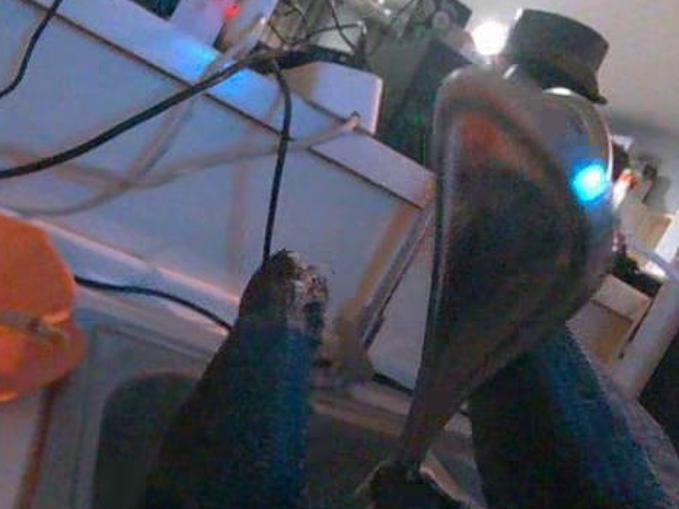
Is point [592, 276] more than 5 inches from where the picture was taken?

Nope

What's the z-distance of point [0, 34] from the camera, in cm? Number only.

43

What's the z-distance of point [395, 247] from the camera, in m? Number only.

0.58

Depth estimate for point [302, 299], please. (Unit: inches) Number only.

3

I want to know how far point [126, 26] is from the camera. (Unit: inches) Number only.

18

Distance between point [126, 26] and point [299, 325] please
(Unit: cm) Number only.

44

